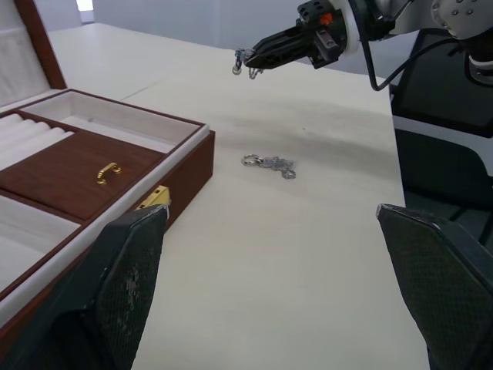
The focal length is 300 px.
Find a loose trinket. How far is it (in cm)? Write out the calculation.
Pixel: (267, 163)
Endpoints: (243, 157), (295, 171)
Size in pixels = sqrt((295 - 243)^2 + (171 - 157)^2) = 54 px
Actual size: about 6.0 cm
Depth = focal length * actual size / size in pixels = 300 * 6.0 / 54 = 33.3 cm
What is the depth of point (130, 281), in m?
0.070
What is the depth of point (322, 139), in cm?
39.6
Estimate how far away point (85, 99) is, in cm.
30.6
